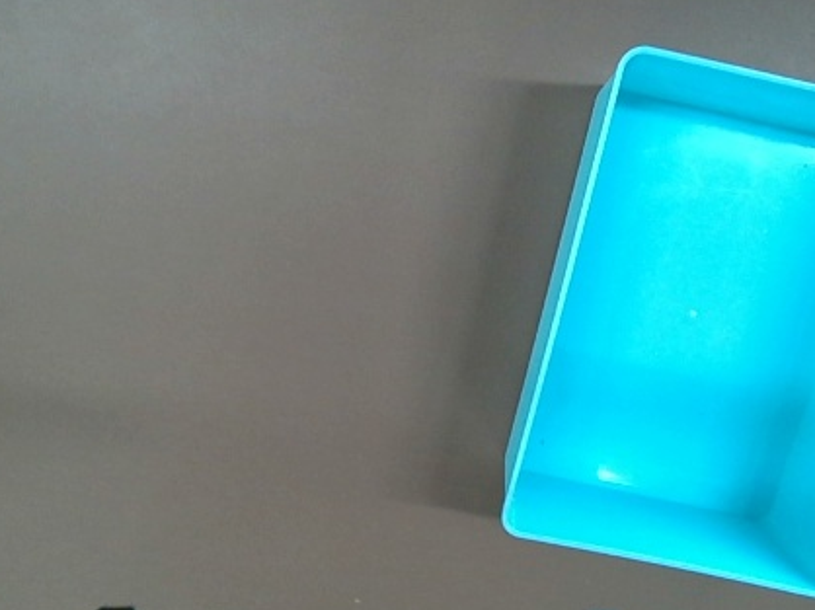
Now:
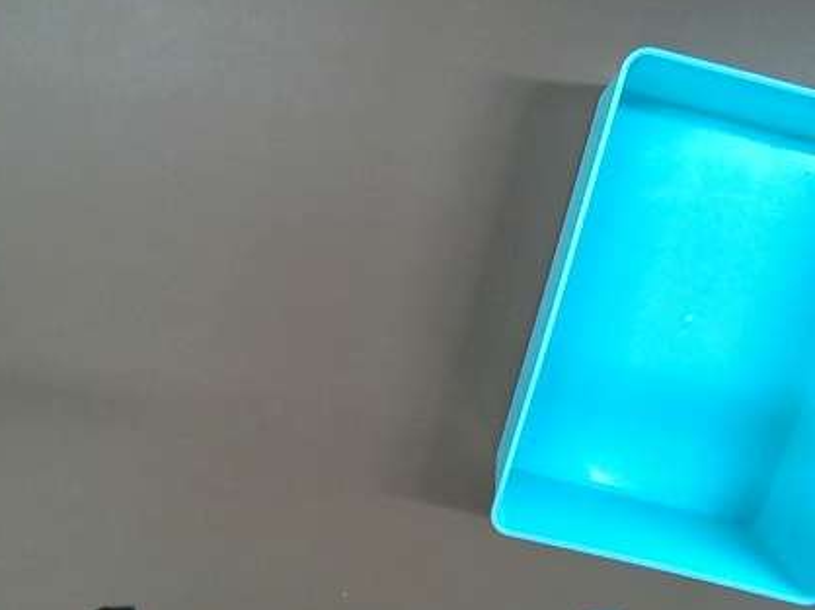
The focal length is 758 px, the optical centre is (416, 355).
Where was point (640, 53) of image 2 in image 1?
[635, 52]
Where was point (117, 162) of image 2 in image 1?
[118, 177]
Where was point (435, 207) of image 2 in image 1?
[436, 212]
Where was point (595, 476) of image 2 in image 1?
[604, 475]
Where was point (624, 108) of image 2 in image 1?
[622, 107]
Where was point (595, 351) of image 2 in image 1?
[600, 350]
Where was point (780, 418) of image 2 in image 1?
[787, 411]
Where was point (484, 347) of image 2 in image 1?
[489, 350]
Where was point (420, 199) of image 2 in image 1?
[420, 205]
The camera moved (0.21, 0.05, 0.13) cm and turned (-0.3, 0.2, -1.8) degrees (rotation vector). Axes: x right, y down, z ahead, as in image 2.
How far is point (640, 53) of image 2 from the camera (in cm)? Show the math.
In image 1: (635, 52)
Lens distortion: small
With the camera's turn undone = (635, 52) rotated by (0.3, -0.2, 1.8) degrees = (642, 55)
Shift in x = 642 - 640 = 2 px, too small to triangulate
Depth ~ 43.2 cm
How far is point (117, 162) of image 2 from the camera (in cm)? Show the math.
In image 1: (118, 177)
Lens distortion: small
With the camera's turn undone = (118, 177) rotated by (0.3, -0.2, 1.8) degrees = (120, 163)
Shift in x = 120 - 117 = 3 px, too small to triangulate
Depth ~ 55.9 cm
